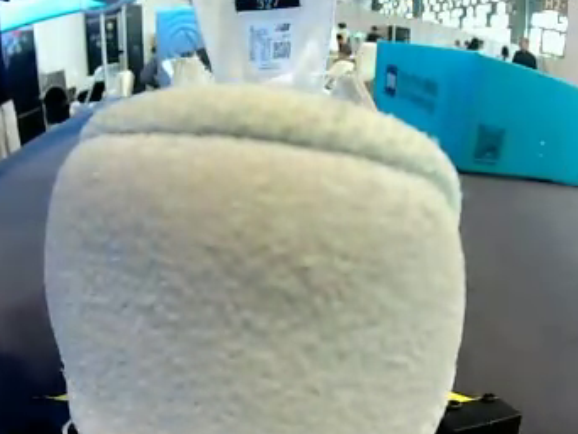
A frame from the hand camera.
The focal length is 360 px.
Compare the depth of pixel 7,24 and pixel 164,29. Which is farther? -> pixel 164,29
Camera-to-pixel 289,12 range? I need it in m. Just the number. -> 0.16
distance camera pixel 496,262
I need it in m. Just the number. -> 0.22
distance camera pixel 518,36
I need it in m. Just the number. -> 4.51
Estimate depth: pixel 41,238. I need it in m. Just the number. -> 0.23
